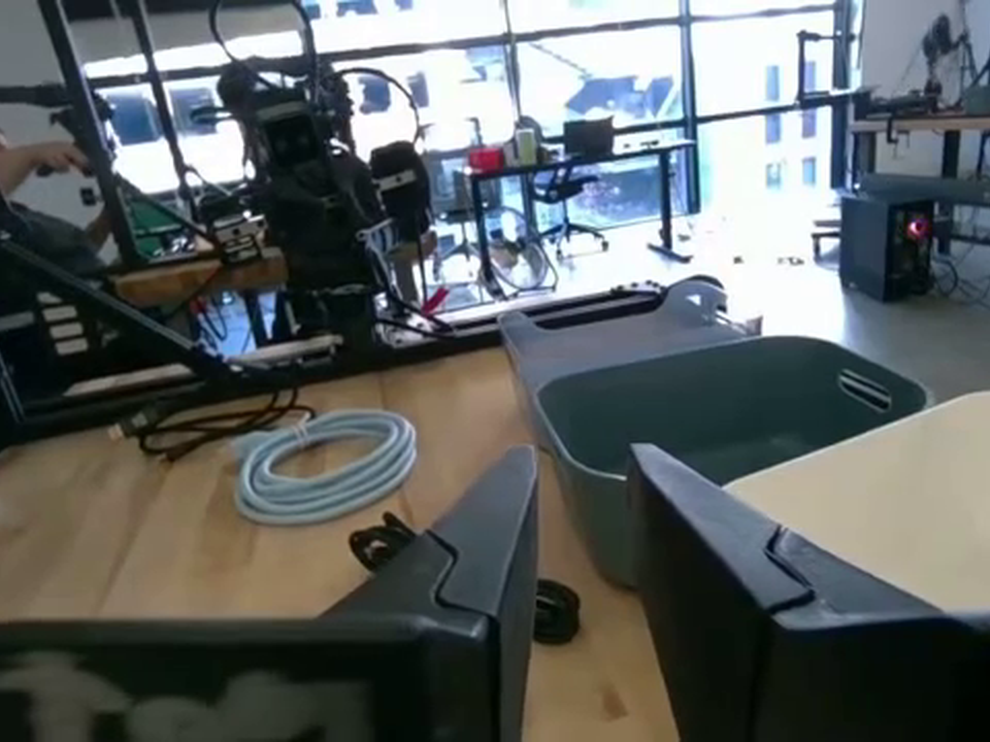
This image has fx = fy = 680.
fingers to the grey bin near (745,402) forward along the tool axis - 13.7in
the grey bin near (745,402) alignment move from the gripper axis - 5.5in to the right, 5.4in down
